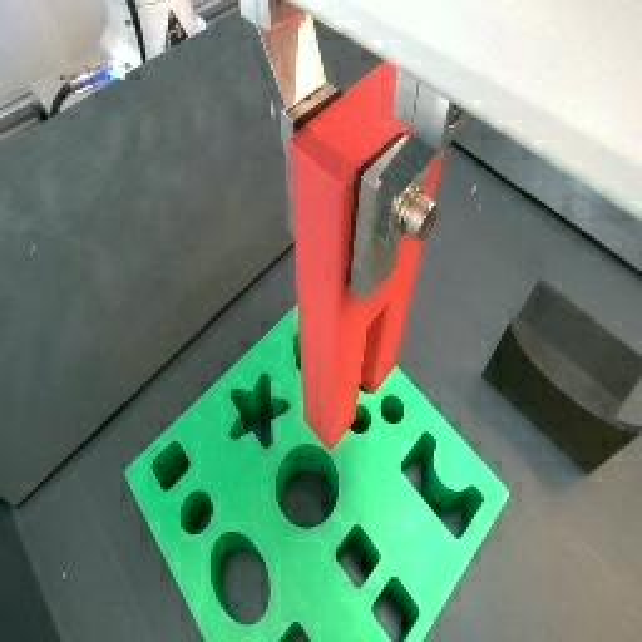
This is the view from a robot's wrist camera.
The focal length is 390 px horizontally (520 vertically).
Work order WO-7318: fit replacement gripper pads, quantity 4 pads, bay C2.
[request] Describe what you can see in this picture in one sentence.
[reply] A gripper holds a long red piece with a slot at its lower end above a green board full of shaped holes, with a dark block with a curved face off to the right.
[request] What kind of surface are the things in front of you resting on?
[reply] They are resting on a flat, dark grey surface.
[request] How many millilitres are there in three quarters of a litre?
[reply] There are 750 millilitres in three quarters of a litre.
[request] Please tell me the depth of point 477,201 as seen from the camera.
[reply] approx. 54.3cm
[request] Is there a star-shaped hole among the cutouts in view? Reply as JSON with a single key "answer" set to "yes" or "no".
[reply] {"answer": "yes"}
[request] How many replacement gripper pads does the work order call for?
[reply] The work order calls for 4 pads.
